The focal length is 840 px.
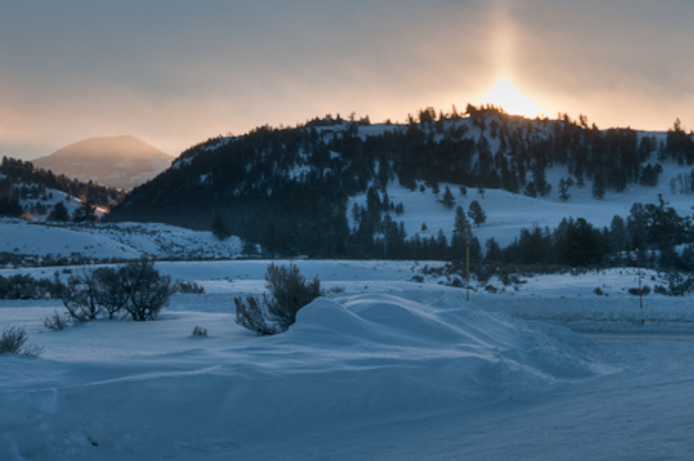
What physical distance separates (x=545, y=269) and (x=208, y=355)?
30578 millimetres

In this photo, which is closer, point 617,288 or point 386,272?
point 617,288

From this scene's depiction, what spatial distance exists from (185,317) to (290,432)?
11.1 metres

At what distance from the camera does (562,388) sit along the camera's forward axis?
12326 millimetres

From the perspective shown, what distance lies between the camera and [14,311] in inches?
916

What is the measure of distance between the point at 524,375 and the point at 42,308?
16051 millimetres

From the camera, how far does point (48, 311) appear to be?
75.0 ft

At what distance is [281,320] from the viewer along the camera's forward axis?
1690cm

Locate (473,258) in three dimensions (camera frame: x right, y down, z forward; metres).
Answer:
(9.82, 2.19, 63.93)

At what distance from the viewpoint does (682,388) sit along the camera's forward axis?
11.6 meters

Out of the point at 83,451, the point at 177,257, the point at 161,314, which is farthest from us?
the point at 177,257

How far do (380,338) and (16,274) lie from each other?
28.5m

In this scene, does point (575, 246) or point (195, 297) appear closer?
point (195, 297)

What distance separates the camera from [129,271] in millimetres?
20207

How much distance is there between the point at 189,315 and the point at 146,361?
9715 mm

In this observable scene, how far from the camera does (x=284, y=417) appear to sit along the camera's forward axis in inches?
406

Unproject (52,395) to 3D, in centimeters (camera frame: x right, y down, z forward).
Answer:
(-299, 170, 965)

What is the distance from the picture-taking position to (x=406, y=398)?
11194 millimetres

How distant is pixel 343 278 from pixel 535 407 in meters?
29.7

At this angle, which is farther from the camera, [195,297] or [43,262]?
[43,262]

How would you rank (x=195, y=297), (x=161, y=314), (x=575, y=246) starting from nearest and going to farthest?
1. (x=161, y=314)
2. (x=195, y=297)
3. (x=575, y=246)

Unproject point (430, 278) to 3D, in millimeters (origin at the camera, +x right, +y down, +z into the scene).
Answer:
(4022, 2247, 39411)

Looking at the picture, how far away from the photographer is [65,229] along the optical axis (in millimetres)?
75325
